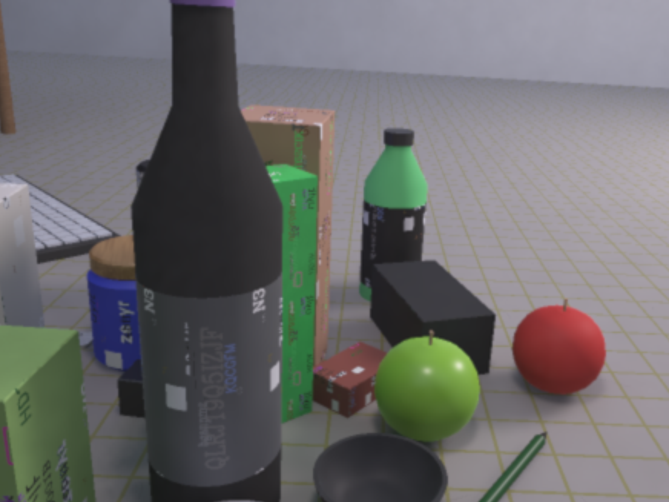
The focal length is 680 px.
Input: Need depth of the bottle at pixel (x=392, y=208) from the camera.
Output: 65.7 centimetres
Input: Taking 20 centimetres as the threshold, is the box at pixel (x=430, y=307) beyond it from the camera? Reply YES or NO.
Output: YES
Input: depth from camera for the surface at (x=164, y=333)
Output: 34.5 centimetres
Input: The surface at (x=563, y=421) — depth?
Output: 50.2 centimetres
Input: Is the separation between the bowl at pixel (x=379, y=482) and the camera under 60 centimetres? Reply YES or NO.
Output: YES
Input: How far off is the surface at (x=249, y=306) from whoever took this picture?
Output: 34.5 centimetres
